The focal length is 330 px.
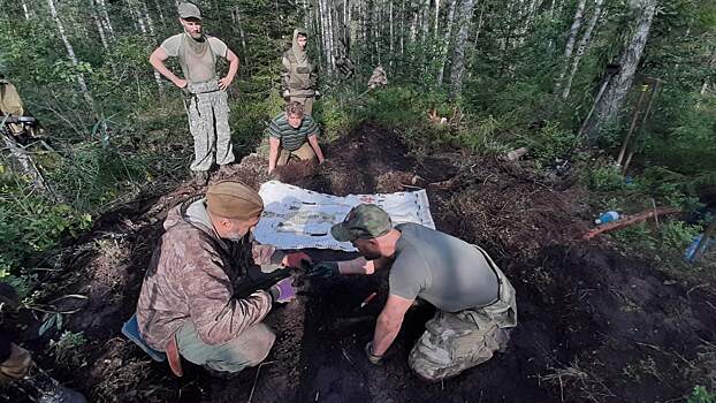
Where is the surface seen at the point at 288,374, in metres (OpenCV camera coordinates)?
(-0.47, 1.18, 2.22)

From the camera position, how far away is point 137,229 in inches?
126

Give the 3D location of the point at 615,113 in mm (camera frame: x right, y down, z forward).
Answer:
(3653, -1250, 4633)

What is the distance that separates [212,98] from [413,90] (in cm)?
392

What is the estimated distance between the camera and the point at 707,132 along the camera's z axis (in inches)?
143

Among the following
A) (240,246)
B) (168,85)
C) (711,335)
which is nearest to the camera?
(240,246)

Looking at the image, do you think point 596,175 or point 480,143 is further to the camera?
point 480,143

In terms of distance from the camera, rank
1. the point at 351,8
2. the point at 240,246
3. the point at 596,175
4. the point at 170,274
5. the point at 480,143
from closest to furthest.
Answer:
the point at 170,274
the point at 240,246
the point at 596,175
the point at 480,143
the point at 351,8

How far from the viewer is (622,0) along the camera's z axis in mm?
4695

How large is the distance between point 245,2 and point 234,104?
257 centimetres

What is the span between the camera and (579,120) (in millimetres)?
4973

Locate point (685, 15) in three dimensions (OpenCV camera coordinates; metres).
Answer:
(4.13, -2.35, 4.12)

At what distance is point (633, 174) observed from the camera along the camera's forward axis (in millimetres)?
4297

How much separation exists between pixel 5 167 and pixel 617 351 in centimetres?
522

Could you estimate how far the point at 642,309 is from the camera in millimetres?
2592

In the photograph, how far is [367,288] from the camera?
2871 millimetres

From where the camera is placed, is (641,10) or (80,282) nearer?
(80,282)

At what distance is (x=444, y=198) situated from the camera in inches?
154

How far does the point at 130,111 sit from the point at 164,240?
4.81 meters

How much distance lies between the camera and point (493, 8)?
948cm

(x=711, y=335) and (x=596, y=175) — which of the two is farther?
(x=596, y=175)

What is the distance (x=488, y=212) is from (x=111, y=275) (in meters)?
3.62

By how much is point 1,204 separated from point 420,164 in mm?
4532
